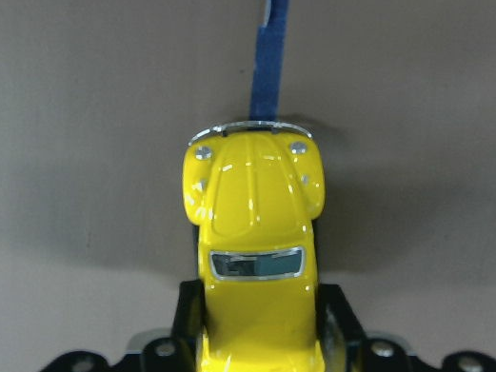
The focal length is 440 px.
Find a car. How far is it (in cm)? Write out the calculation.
Pixel: (253, 174)
Opposite edges: (197, 249), (314, 249)
Size in pixels = 314 − 197 = 117 px
True size ≈ 3.8 cm
Distance from the camera = focal length × true size ÷ size in pixels = 440 × 3.8 ÷ 117 = 14.3 cm
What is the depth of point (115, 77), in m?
0.15
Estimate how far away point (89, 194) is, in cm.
16.1
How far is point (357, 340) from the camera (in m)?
0.12
